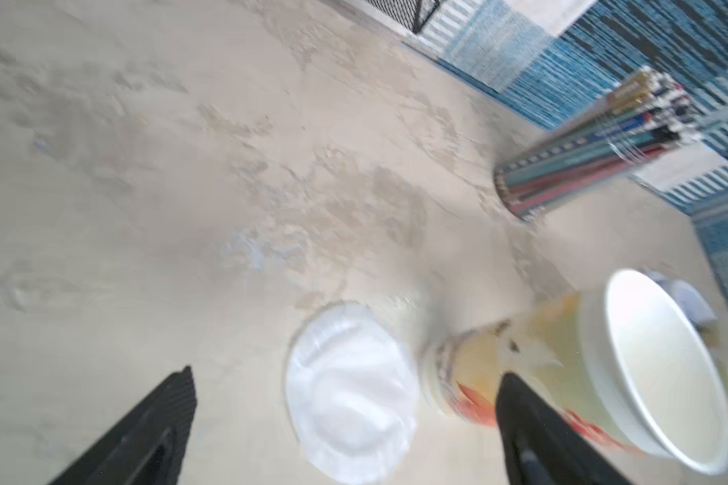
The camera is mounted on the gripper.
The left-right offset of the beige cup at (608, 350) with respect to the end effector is 12 cm to the right.
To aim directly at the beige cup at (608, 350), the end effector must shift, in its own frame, down.
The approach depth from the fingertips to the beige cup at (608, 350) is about 5 cm.
